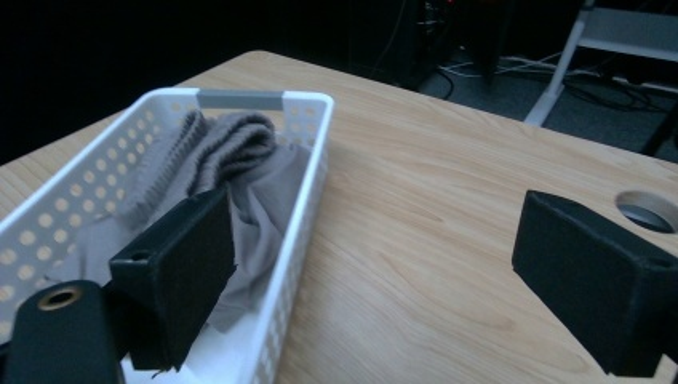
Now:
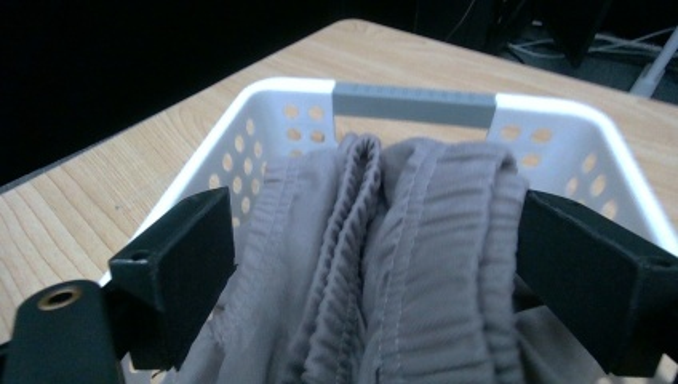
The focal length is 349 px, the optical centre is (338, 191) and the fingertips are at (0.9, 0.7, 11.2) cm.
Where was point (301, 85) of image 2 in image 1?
[180, 91]
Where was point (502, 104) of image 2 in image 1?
[285, 96]
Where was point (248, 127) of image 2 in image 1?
[148, 116]
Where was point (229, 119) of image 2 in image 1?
[132, 110]
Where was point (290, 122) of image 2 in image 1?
[175, 113]
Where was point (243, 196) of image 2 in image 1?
[145, 156]
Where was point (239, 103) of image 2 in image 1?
[139, 101]
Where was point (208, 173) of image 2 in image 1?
[117, 137]
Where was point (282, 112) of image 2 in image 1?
[170, 107]
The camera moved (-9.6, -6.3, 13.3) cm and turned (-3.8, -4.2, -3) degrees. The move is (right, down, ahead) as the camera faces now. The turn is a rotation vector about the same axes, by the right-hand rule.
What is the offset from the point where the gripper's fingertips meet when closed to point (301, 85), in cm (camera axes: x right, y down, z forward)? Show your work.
Same point in image 1: (180, 91)
Lens distortion: small
With the camera's turn undone = (180, 91) rotated by (3.8, 4.2, 3) degrees = (213, 61)
Disparity in x = 213 − 301 = -88 px
Pixels from centre = 213 − 338 = -125 px
Depth = (focal length × move right − pixels from centre × move ahead) ÷ disparity = (349 × (-9.6) − (-125) × 13.3) ÷ (-88) = (-3350.4 − (-1662.5)) ÷ (-88) = -1687.9 ÷ (-88) = 19.2 cm
Right of the camera = (x − centre x) × depth ÷ focal length = (301 − 338) × 19.2 ÷ 349 = -2.0 cm
Down from the camera = (y − centre y) × depth ÷ focal length = (85 − 191) × 19.2 ÷ 349 = -5.8 cm
From the fingertips = (right, down, depth) − fingertips = (-2.0, -5.8, 19.2) − (0.9, 0.7, 11.2) = (-2.9, -6.5, 8.0) cm
Between the fingers? no
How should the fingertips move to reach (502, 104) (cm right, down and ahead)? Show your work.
Same point in image 1: (285, 96)
Lens distortion: small
With the camera's turn undone = (285, 96) rotated by (3.8, 4.2, 3) degrees = (316, 69)
Disparity in x = 316 − 502 = -186 px
Pixels from centre = 316 − 338 = -22 px
Depth = (focal length × move right − pixels from centre × move ahead) ÷ disparity = (349 × (-9.6) − (-22) × 13.3) ÷ (-186) = (-3350.4 − (-292.6)) ÷ (-186) = -3057.8 ÷ (-186) = 16.4 cm
Right of the camera = (x − centre x) × depth ÷ focal length = (502 − 338) × 16.4 ÷ 349 = 7.7 cm
Down from the camera = (y − centre y) × depth ÷ focal length = (104 − 191) × 16.4 ÷ 349 = -4.1 cm
From the fingertips = (right, down, depth) − fingertips = (7.7, -4.1, 16.4) − (0.9, 0.7, 11.2) = (6.8, -4.8, 5.2) cm
Between the fingers? no
